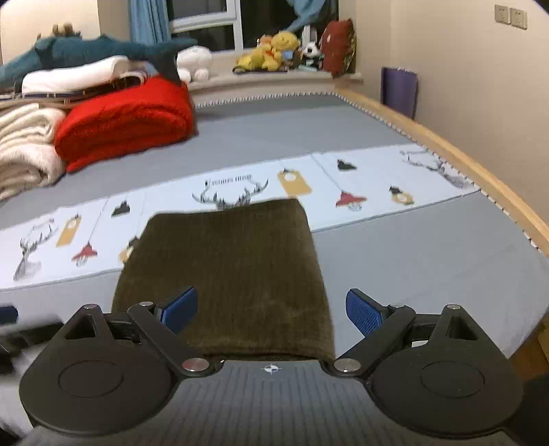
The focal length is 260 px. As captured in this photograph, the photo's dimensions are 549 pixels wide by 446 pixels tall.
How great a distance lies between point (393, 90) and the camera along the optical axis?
1.118 m

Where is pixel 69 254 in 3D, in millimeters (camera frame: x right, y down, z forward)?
(-477, 56, 472)

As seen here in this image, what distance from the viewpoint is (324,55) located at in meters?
1.294

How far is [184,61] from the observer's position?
1.147 meters

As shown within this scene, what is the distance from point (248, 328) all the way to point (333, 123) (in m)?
0.909

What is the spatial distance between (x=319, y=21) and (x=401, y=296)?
1.885m

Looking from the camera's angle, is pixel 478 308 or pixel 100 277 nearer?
pixel 478 308

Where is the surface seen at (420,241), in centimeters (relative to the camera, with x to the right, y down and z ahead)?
(29.1, 2.1, 44.3)

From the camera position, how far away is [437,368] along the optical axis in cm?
4.9

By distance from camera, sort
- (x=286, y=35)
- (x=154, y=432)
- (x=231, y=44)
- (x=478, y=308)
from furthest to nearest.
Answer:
(x=231, y=44) > (x=286, y=35) > (x=478, y=308) > (x=154, y=432)

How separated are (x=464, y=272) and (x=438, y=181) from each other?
33.1 centimetres

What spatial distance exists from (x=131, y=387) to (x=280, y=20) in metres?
2.427

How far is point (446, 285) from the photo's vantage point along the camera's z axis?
35.8 centimetres

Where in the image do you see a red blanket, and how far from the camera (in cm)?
[124,120], 74.6 cm

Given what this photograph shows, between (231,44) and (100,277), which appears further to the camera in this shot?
(231,44)

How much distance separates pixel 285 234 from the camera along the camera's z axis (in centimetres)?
37.6

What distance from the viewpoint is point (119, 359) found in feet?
0.174

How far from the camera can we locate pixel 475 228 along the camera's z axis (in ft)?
1.469
